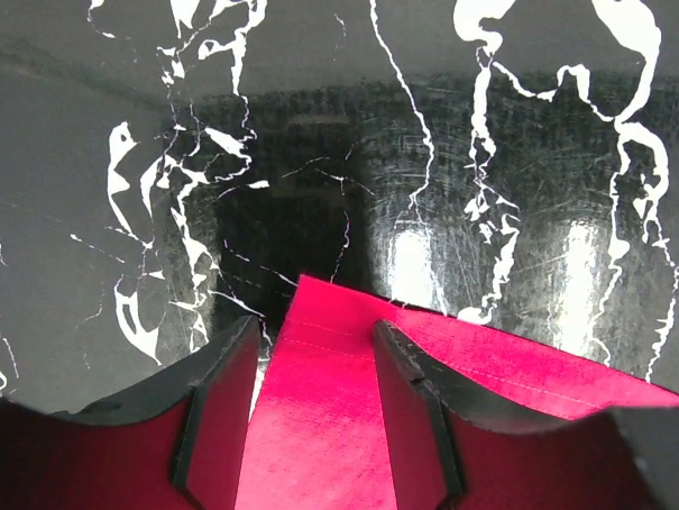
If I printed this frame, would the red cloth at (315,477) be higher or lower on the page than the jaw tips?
Lower

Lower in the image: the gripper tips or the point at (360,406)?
The point at (360,406)

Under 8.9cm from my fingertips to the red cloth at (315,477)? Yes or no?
Yes

